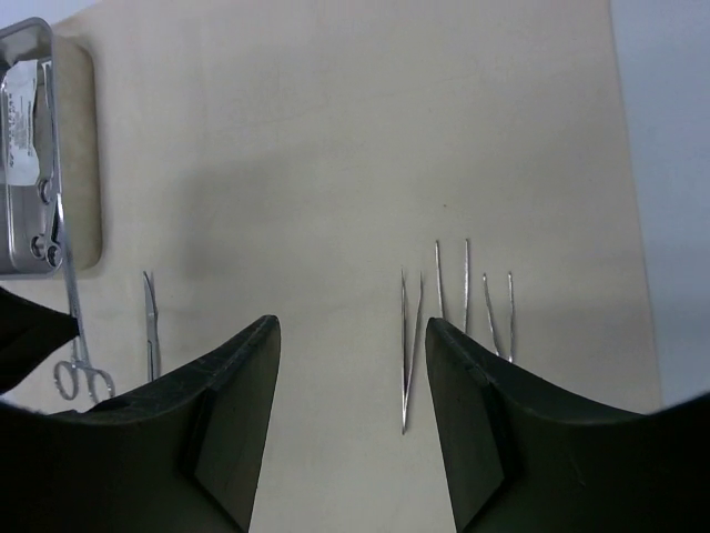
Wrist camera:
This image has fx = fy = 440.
Input: How far am I from the scissor-handled instrument at (149, 285), measured at the fingertips?
Output: Approximately 31.3 cm.
